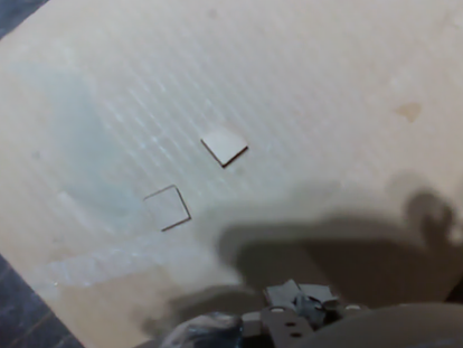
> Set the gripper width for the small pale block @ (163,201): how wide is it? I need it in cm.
2.0 cm
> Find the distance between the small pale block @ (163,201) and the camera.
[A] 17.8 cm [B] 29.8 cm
[B]
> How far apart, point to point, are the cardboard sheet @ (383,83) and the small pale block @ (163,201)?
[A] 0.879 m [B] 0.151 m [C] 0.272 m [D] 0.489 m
[B]
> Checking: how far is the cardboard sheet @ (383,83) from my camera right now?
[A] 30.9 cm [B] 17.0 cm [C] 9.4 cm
[A]
